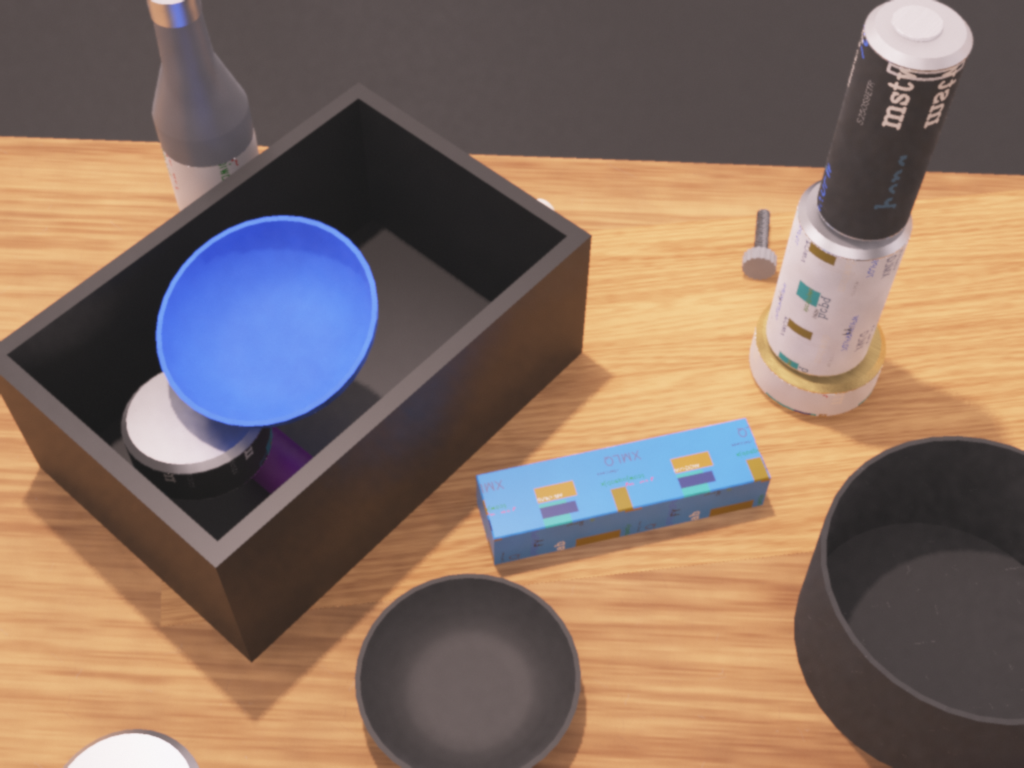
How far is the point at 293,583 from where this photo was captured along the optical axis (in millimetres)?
765

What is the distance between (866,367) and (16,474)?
54.6cm

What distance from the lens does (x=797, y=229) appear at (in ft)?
2.565

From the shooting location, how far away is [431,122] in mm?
2024

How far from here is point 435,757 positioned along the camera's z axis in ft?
2.433

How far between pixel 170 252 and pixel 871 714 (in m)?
0.486

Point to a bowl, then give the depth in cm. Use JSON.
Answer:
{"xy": [268, 322], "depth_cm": 81.9}

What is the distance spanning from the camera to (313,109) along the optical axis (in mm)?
2039

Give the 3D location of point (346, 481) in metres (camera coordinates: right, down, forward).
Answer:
(-0.091, 0.054, 0.744)

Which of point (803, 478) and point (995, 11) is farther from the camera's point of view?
point (995, 11)

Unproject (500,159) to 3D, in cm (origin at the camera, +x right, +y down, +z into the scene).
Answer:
(-0.9, -16.9, 101.5)

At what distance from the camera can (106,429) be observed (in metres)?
0.871

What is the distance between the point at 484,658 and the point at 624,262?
318 mm

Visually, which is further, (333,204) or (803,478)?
(333,204)

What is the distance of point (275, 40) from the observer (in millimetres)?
2127

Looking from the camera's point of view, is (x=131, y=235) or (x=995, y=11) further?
(x=995, y=11)

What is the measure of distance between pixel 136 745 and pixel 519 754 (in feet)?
0.688

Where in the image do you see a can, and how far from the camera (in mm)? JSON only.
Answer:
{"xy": [890, 122], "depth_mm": 685}

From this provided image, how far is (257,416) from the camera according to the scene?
78.2 cm
